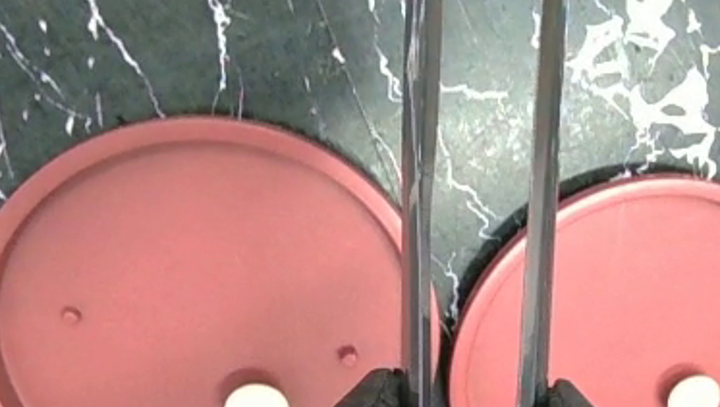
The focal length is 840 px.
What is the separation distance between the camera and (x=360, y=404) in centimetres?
12.4

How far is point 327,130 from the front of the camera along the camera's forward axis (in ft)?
0.877

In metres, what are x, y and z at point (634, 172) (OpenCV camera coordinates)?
(0.095, -0.011, 0.280)

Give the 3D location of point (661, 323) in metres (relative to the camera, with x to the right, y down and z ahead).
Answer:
(0.112, 0.044, 0.295)

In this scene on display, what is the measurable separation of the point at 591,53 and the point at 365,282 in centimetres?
10.5

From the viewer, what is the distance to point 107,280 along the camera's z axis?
0.272 metres

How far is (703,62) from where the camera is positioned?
27.1 centimetres

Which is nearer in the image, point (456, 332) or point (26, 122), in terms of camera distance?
point (26, 122)

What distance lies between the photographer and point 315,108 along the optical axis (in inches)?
10.42

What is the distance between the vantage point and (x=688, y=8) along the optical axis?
26.5cm

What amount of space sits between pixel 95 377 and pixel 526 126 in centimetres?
16.2

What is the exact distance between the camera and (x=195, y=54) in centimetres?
25.7

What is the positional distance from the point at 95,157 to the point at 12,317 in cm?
6.1

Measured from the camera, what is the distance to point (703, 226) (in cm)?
28.4

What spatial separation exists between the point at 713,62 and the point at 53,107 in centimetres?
20.6

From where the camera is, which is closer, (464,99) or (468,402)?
(464,99)

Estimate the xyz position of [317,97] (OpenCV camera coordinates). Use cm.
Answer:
(-1.2, -3.2, 26.4)

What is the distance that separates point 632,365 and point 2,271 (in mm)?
214

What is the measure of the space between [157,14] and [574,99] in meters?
0.129

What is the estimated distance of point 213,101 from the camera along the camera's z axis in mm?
262
